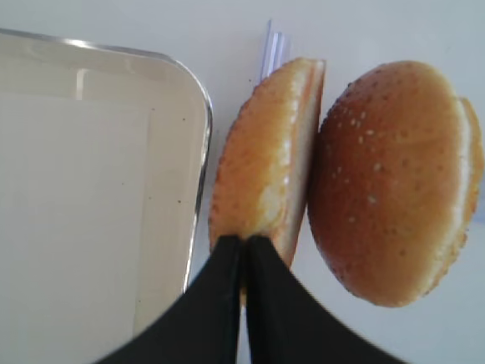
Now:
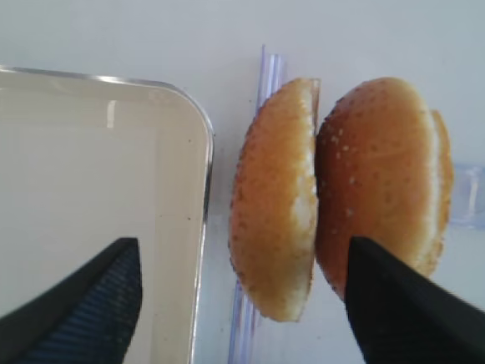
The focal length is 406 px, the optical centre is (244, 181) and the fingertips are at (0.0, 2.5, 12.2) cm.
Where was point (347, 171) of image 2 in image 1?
[372, 157]
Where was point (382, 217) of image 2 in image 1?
[410, 206]
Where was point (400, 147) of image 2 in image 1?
[432, 133]
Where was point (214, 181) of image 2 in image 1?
[209, 164]
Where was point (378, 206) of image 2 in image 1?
[406, 194]
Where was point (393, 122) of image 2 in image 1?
[424, 107]
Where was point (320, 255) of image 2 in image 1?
[329, 242]
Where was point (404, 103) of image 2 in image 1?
[435, 87]
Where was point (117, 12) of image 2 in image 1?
out of view
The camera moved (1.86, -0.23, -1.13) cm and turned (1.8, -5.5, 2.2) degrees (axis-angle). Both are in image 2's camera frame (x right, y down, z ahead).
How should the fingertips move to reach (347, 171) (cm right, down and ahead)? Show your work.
Same point in image 1: (372, 157)
Lens distortion: small
Corrected for the turn = (372, 157) rotated by (-1.8, 5.5, -2.2) degrees = (415, 163)
Parallax in x = 415 - 347 = 68 px
Pixels from centre = 415 - 244 = 171 px
Depth = (focal length * move right - pixels from centre * move ahead) / parallax = (406 * 1.86 - 171 * (-1.13)) / 68 = (755.16 - (-193.23)) / 68 = 948.39 / 68 = 13.9 cm
Right of the camera = (x - centre x) * depth / focal length = (347 - 244) * 13.9 / 406 = 3.5 cm
Down from the camera = (y - centre y) * depth / focal length = (171 - 181) * 13.9 / 406 = -0.3 cm
From the fingertips = (right, down, depth) - fingertips = (3.5, -0.3, 13.9) - (0.0, 2.5, 12.2) = (3.5, -2.8, 1.7) cm
Between the fingers? no
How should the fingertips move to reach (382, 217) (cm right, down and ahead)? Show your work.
Same point in image 1: (410, 206)
Lens distortion: small
Corrected for the turn = (410, 206) rotated by (-1.8, 5.5, -2.2) degrees = (459, 213)
Parallax in x = 459 - 382 = 77 px
Pixels from centre = 459 - 244 = 215 px
Depth = (focal length * move right - pixels from centre * move ahead) / parallax = (406 * 1.86 - 215 * (-1.13)) / 77 = (755.16 - (-242.95)) / 77 = 998.11 / 77 = 13.0 cm
Right of the camera = (x - centre x) * depth / focal length = (382 - 244) * 13.0 / 406 = 4.4 cm
Down from the camera = (y - centre y) * depth / focal length = (217 - 181) * 13.0 / 406 = 1.2 cm
From the fingertips = (right, down, depth) - fingertips = (4.4, 1.2, 13.0) - (0.0, 2.5, 12.2) = (4.4, -1.3, 0.8) cm
Between the fingers? maybe
